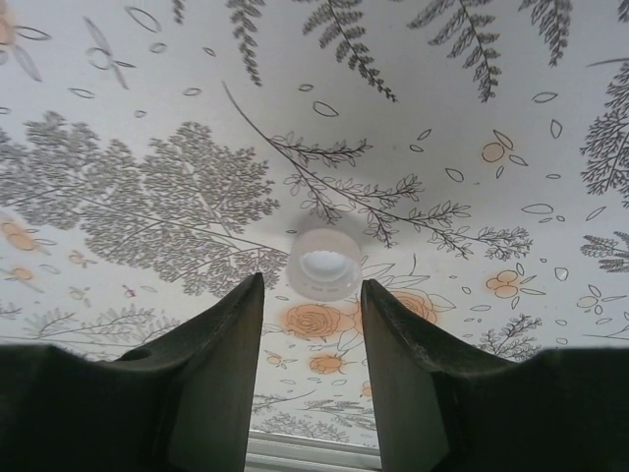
Question: Next, the distance between the spot at (x=560, y=97) and the white bottle cap at pixel (x=323, y=261). Use centimeters. Digits only.
Answer: 10.0

Question: Next, the distance between the spot at (x=34, y=257) and the spot at (x=504, y=150). Use centimeters. Digits only.
Answer: 20.9

Question: Next, the distance between the spot at (x=315, y=400) and the spot at (x=486, y=85). Use centimeters. Digits only.
Answer: 20.8

Question: Next, the distance between the spot at (x=485, y=37) and the spot at (x=513, y=327). Use centimeters. Digits only.
Answer: 13.7

Question: Give the depth of the white bottle cap at pixel (x=323, y=261) relative to the camera. Use centimeters. Digits only.
Answer: 16.2

Question: please estimate depth for the spot at (x=34, y=257)
Use centimeters. Digits only.
Answer: 18.3

